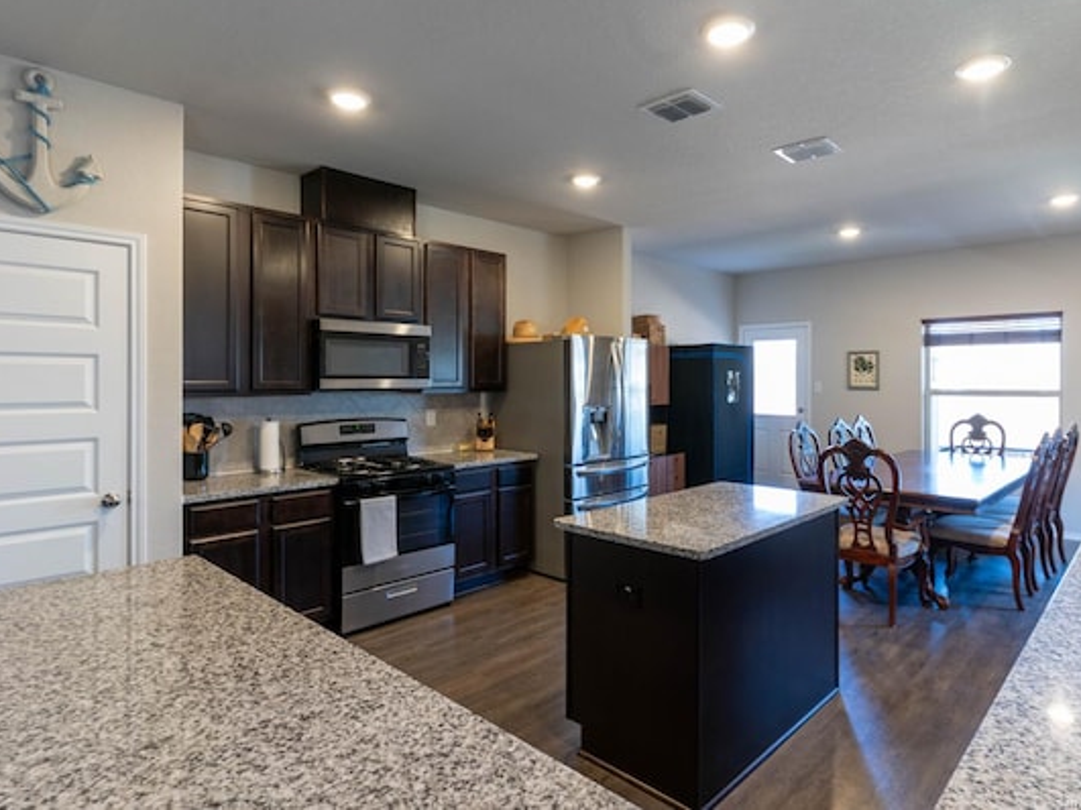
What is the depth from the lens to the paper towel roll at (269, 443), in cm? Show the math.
Edges: (269, 419), (269, 474)
Real span parallel to the image plane ≈ 31.0 cm
Apparent span = 474 − 419 = 55 px
Focal length ≈ 660 px
Depth = focal length × real span ÷ apparent span = 660 × 31.0 ÷ 55 = 372.0 cm
